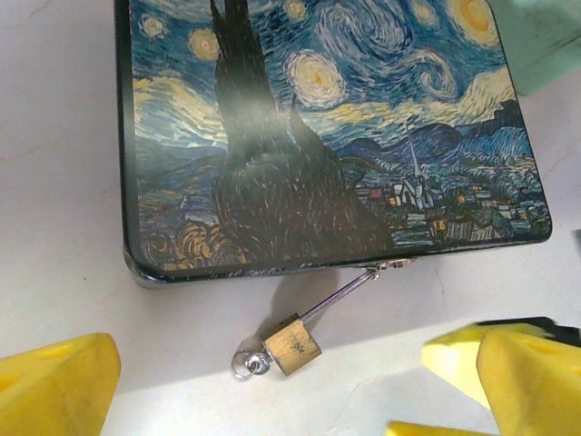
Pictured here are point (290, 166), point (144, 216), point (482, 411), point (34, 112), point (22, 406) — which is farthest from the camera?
point (482, 411)

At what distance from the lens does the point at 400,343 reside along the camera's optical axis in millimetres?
259

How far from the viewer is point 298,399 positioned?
0.221 meters

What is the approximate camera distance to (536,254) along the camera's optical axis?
0.341m

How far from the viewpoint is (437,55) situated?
216 millimetres

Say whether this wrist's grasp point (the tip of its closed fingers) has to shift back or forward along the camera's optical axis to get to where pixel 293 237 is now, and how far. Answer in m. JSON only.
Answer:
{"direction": "forward", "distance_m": 0.059}

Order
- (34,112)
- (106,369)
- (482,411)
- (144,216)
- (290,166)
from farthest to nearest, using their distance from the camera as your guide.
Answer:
1. (482,411)
2. (34,112)
3. (290,166)
4. (144,216)
5. (106,369)

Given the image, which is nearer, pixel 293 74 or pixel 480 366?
pixel 480 366

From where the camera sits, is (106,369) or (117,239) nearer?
(106,369)

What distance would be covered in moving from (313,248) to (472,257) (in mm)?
212

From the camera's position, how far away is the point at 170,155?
14.2 cm

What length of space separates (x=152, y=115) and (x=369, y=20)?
137mm

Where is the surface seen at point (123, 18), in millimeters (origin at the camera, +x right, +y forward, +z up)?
(-70, 148, 83)

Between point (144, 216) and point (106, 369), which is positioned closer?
point (106, 369)

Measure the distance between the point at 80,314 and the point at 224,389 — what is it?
0.294 ft

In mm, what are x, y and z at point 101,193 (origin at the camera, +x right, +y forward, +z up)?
(-110, 205, 14)

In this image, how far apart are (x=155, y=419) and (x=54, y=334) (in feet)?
0.227

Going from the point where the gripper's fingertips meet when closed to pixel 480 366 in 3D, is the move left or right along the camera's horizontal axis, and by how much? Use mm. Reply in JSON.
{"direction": "right", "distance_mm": 48}

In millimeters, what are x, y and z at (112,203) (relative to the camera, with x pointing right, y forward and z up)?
(-104, 206, 8)

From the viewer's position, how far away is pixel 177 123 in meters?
0.146

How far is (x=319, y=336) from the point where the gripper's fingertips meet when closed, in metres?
0.150

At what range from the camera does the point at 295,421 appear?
217mm

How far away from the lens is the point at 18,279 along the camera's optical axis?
18.1 cm

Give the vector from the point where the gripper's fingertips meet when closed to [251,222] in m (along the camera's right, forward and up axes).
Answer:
(-0.018, 0.054, 0.033)

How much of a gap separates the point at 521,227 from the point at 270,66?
17.0 centimetres

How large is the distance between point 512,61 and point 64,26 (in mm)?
385

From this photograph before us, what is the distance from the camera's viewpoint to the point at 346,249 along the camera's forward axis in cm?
16.1
